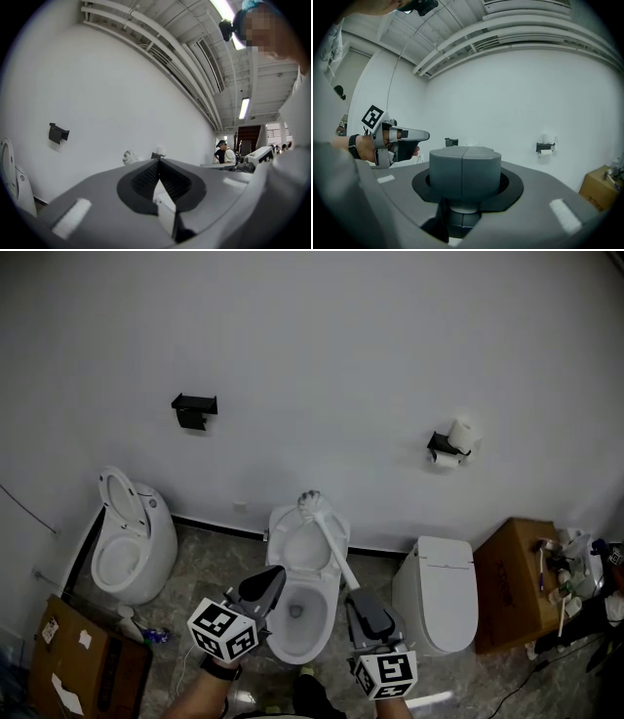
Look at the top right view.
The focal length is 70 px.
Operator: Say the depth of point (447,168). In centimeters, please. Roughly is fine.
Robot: ~6 cm
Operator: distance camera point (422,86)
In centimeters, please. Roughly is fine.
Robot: ~158 cm
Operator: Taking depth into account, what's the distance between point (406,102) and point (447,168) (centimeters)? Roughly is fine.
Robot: ~187 cm
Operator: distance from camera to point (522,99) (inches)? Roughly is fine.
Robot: ~27 in
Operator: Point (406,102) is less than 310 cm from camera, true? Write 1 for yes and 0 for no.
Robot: 1
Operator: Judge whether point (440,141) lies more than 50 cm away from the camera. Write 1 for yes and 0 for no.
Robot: 1
